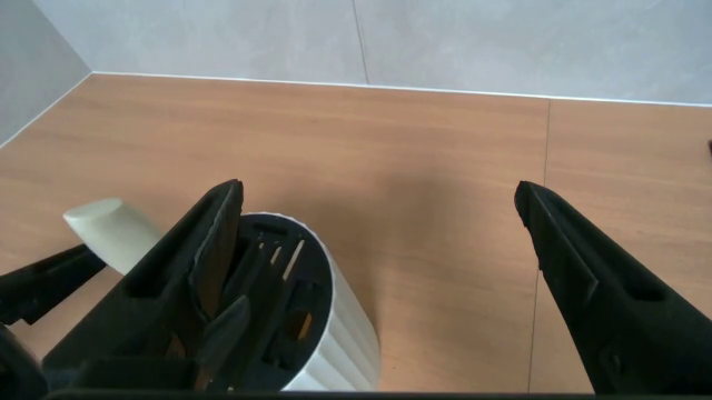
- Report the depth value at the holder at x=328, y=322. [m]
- 0.232m.
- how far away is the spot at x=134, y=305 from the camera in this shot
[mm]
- 73mm.
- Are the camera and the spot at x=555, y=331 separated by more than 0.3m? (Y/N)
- Y.
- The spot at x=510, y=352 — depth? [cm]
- 37.1cm.
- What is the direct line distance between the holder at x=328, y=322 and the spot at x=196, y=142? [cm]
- 58.8cm.
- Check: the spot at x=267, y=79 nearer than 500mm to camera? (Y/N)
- N.
